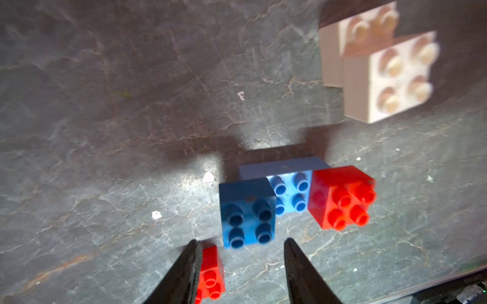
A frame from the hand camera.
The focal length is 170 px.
end effector lateral offset to the longer blue brick @ <289, 194>:
right 1.3 inches
TCP lateral offset to the red brick @ <340, 196>:
right 2.2 inches
fingertip-to-square blue brick @ <247, 213> displacement:
right 0.1 inches; up 0.7 inches; forward 0.3 inches
